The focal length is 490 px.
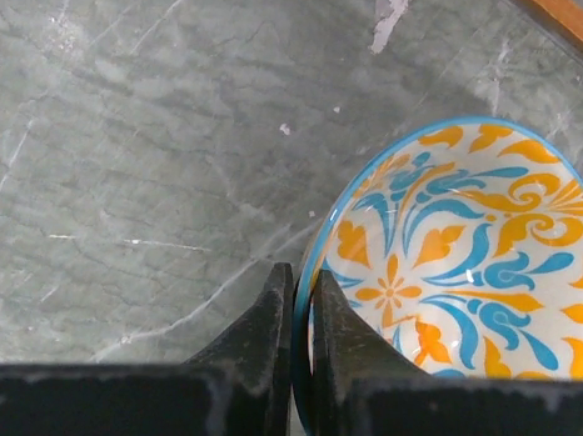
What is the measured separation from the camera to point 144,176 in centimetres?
16.7

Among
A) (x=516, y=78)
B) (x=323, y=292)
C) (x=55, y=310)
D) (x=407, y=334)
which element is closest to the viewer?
(x=407, y=334)

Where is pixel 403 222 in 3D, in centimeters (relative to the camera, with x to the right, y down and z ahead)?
(4.0, 0.2, 17.6)

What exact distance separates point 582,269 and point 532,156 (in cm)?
4.4

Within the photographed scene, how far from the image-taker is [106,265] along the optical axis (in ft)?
0.54

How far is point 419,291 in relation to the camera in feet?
0.61

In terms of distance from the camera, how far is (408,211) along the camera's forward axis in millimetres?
174

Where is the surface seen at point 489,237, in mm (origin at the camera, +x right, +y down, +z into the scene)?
(73, 7, 178)

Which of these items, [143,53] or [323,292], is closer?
[323,292]

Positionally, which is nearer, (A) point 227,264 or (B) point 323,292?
(B) point 323,292

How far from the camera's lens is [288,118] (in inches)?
7.22

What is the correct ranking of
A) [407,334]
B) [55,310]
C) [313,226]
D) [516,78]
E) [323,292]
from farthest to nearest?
[516,78], [313,226], [55,310], [323,292], [407,334]

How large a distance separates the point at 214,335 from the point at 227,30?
0.12 metres

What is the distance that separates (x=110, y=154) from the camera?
6.46 inches

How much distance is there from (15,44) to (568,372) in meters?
0.21

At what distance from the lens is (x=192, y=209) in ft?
0.56

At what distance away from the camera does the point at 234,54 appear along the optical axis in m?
0.18

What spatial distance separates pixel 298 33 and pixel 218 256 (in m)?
0.09

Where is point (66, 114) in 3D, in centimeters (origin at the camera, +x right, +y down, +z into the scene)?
(-7.2, -3.3, 16.0)

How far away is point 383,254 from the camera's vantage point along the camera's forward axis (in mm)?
178

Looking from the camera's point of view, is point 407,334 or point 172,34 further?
point 172,34

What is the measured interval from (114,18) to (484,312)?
0.17 meters

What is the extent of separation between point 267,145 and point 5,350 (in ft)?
0.35
